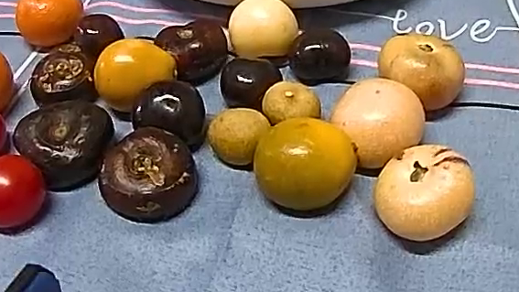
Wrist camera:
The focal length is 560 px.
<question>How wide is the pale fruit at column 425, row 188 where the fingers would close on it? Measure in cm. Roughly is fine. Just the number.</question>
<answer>4</answer>
